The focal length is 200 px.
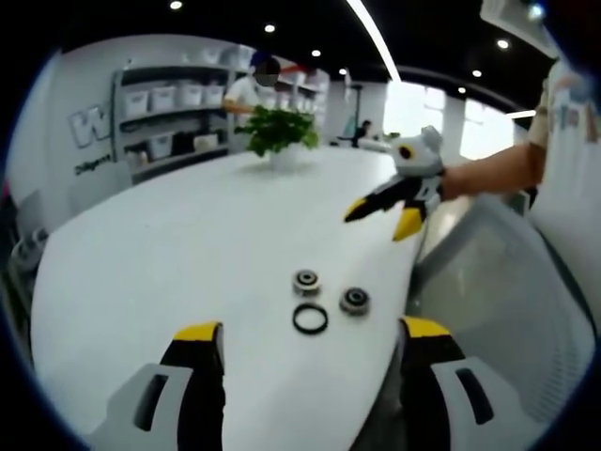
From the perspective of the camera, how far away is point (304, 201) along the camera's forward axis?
0.571m

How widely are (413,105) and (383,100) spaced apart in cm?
78.4

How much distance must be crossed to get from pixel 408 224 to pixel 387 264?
147 mm

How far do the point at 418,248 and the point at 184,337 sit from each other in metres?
0.439

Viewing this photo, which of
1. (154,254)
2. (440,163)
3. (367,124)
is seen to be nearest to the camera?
(440,163)

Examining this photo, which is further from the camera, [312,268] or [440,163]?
[312,268]

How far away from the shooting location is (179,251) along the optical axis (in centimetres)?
33.8

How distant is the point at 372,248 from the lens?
382 millimetres

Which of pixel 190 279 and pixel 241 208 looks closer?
pixel 190 279

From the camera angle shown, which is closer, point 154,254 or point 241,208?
point 154,254

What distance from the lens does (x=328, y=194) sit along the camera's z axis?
0.634 metres

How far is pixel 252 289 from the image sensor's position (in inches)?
10.95

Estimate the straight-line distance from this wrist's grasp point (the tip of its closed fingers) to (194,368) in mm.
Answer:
76

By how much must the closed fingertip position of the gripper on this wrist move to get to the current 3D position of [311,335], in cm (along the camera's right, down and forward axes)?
(0.2, 6.8, 10.3)

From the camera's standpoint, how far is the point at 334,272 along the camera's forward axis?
319 millimetres

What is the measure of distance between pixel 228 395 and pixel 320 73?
4.876 meters

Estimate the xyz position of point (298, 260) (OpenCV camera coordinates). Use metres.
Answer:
(-0.015, 0.051, 0.343)

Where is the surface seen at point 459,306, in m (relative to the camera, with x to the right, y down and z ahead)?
(0.211, 0.104, 0.202)

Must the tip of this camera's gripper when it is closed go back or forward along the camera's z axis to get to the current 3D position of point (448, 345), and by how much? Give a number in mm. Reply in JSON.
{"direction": "back", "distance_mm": 51}

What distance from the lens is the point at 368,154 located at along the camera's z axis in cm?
155.8

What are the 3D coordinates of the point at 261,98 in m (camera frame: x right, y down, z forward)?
(-0.390, -1.140, 1.406)

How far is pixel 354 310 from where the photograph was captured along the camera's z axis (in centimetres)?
24.0

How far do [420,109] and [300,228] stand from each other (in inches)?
206.38

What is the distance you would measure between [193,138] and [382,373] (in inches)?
101.24

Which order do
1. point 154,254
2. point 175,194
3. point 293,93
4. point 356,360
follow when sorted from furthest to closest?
1. point 293,93
2. point 175,194
3. point 154,254
4. point 356,360

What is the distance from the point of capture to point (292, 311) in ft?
0.820

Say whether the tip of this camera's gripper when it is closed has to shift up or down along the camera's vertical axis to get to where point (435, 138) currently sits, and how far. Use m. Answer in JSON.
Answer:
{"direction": "up", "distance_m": 0.194}
